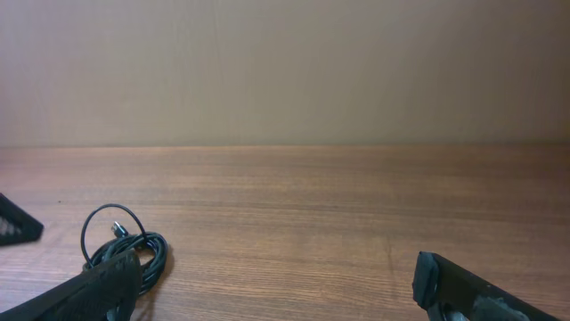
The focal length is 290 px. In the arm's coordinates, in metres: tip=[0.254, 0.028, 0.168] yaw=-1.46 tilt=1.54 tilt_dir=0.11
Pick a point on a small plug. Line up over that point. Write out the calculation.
Small plug: at (119, 231)
Spot straight below the gripper: below the image
Error right in the image ≈ -0.233 m
Error up in the image ≈ 0.236 m
Image right, in the arm's axes = (cos(yaw), sin(yaw)) = (cos(-1.46), sin(-1.46)) = (0.111, -0.994)
Image up, in the arm's axes = (-sin(yaw), cos(yaw)) = (0.994, 0.111)
Move = error right · image right + error up · image up = -0.233 · (0.111, -0.994) + 0.236 · (0.994, 0.111) = (0.209, 0.258) m
New position = tip + move = (0.254, 0.028) + (0.209, 0.258) = (0.463, 0.286) m
Distance to move = √(0.209² + 0.258²) = 0.332 m
Lined up already (within 0.02 m)? 0.332 ≥ 0.02, so no
